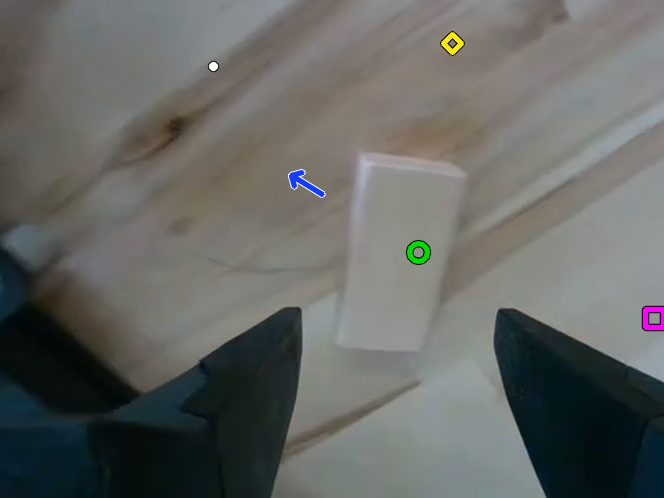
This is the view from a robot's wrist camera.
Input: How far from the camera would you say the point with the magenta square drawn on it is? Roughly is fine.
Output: 7 inches.
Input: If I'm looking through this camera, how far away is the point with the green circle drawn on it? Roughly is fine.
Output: 6 inches.
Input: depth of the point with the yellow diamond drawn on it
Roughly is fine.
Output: 5 inches.
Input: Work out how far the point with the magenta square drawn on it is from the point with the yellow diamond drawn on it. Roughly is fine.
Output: 5 inches.
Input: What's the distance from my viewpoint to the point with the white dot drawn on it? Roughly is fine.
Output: 5 inches.
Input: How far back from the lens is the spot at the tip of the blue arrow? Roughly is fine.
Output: 5 inches.
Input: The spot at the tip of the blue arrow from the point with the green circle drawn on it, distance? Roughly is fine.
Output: 2 inches.
